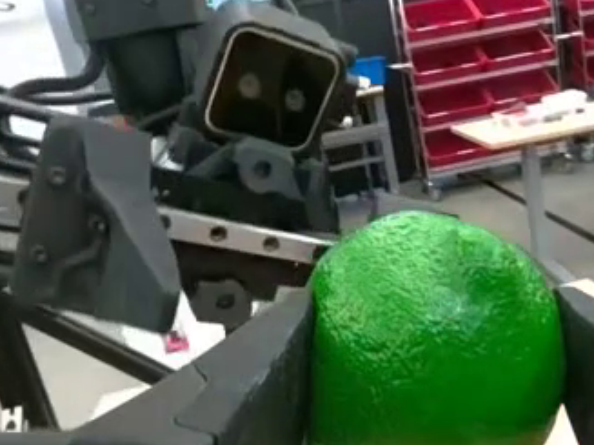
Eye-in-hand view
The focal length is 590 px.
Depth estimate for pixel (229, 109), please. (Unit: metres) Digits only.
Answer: 0.230
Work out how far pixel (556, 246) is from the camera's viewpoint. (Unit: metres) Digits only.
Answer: 3.131
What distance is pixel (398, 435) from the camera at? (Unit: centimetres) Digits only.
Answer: 8.8
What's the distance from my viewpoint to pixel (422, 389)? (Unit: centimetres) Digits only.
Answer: 8.7
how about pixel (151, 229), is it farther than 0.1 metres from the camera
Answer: yes
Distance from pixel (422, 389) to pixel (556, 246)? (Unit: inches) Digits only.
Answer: 132.5
